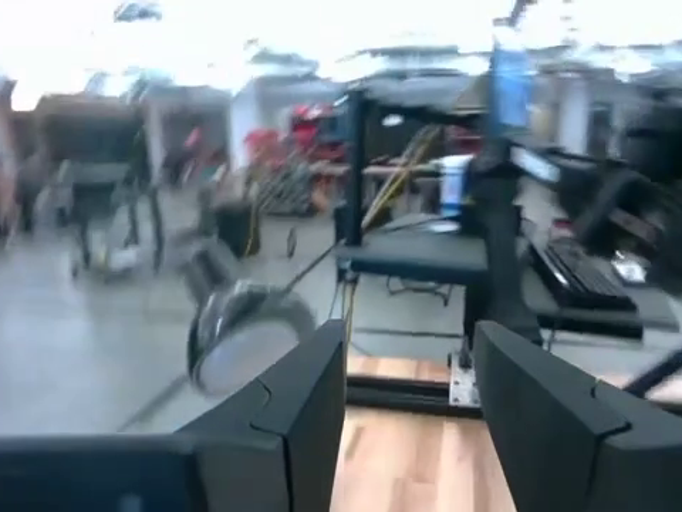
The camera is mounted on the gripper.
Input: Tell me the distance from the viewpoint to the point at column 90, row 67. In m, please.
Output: Roughly 3.52 m
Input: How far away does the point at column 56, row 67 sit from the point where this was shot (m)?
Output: Roughly 3.50 m
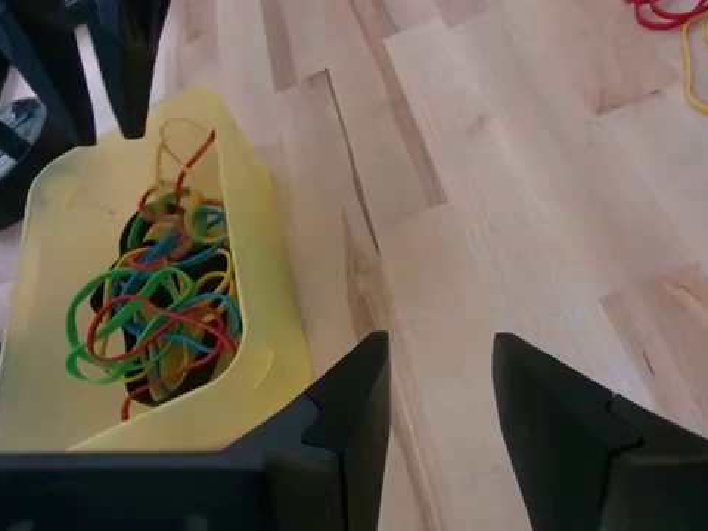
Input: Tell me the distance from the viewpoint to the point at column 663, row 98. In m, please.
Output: Roughly 0.23 m
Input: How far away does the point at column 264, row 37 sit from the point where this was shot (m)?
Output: Roughly 0.40 m
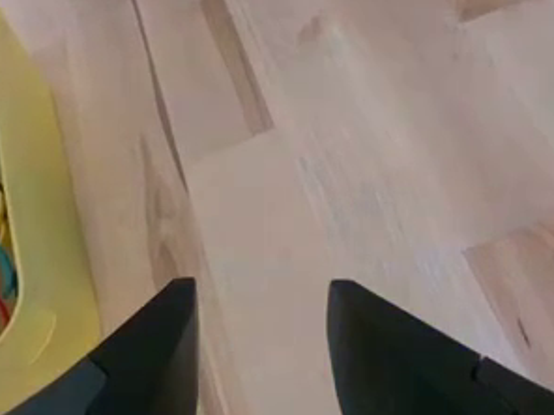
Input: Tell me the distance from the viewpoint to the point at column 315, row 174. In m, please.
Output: Roughly 0.24 m
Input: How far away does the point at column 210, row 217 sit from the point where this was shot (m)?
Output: Roughly 0.25 m
